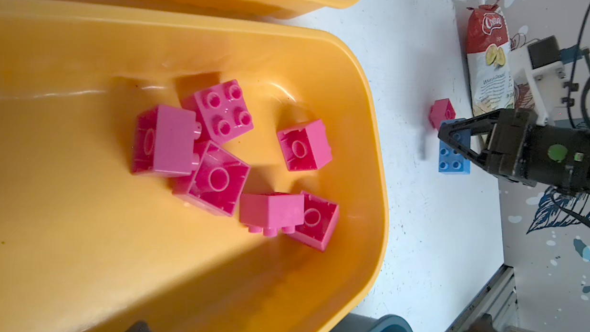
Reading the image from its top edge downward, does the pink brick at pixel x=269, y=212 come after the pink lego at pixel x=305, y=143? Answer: Yes.
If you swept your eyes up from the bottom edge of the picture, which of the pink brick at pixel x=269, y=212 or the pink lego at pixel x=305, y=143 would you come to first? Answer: The pink brick.
